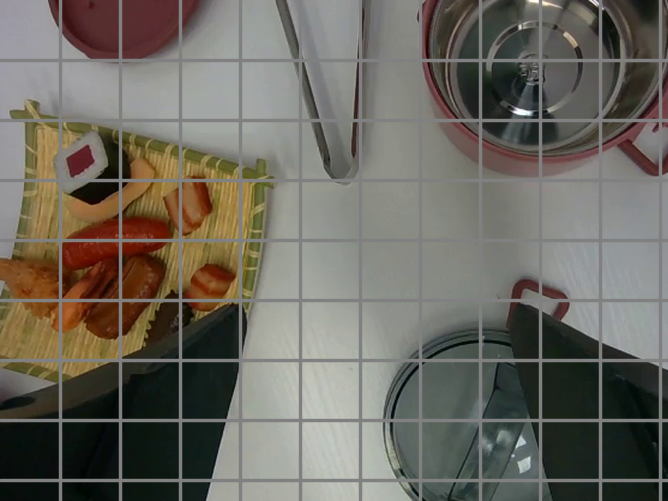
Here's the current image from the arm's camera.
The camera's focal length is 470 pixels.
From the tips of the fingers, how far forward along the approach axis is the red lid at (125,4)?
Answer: Approx. 12 inches.
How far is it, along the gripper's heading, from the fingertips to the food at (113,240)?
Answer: Approx. 6 inches.
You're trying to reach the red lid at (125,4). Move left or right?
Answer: Left.
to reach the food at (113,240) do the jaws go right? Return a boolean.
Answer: False
